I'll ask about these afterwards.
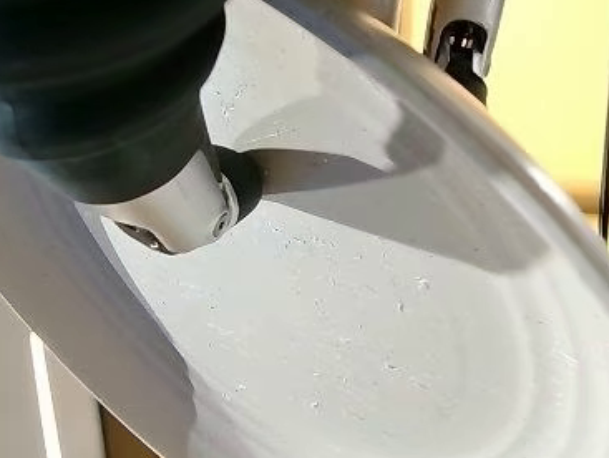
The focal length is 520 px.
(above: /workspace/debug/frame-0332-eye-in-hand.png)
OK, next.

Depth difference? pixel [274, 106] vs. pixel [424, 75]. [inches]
That's about 1.7 inches.
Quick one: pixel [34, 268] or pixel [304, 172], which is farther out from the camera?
My answer is pixel [34, 268].
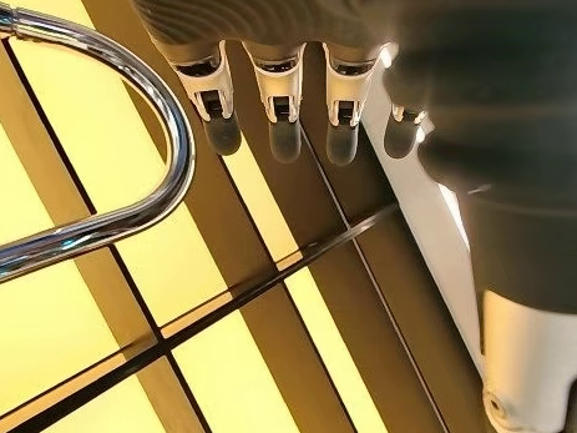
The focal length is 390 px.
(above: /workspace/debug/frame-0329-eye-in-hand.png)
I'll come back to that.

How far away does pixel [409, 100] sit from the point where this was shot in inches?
Its depth is about 2.3 inches.
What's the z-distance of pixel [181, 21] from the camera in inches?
It's 3.0 inches away.
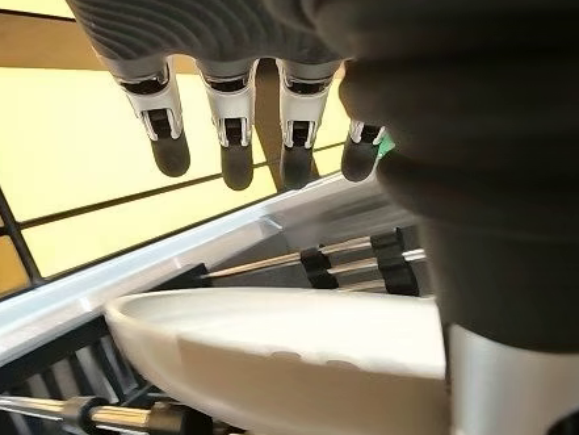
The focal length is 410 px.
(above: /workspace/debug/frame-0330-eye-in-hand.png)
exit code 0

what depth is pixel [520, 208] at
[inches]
2.2 inches or so.
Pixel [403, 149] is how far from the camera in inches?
About 2.5 inches from the camera.
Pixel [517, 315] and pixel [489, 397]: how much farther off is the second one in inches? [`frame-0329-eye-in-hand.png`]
Pixel [489, 397] sits 0.9 inches further back.
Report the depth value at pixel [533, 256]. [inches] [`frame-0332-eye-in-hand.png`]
3.6 inches from the camera.
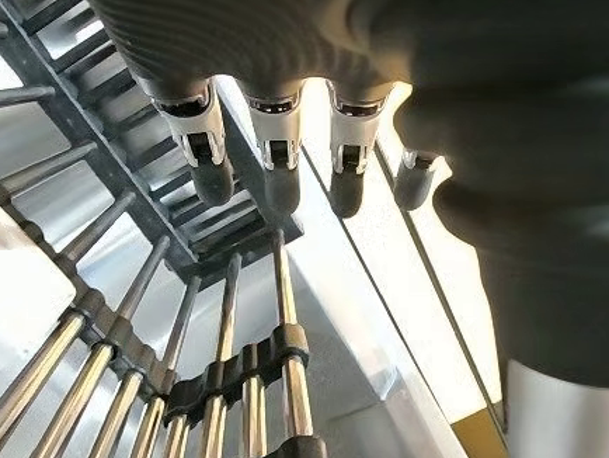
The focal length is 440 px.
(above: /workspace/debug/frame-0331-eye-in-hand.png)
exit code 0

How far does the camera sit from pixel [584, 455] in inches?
It's 2.3 inches away.
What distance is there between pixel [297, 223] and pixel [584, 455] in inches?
I'd say 8.8 inches.
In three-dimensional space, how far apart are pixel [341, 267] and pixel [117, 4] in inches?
Around 10.0 inches, point to point.
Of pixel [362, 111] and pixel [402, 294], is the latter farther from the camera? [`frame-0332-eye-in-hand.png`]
yes
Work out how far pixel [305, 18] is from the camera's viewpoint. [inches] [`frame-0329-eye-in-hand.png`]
Roughly 2.6 inches from the viewpoint.
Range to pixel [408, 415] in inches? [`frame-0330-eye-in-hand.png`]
I'd say 3.2 inches.
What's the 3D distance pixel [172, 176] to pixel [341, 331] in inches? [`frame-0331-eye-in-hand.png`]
Around 6.0 inches.
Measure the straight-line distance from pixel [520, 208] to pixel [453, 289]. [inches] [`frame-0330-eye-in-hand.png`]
It's about 0.7 inches.
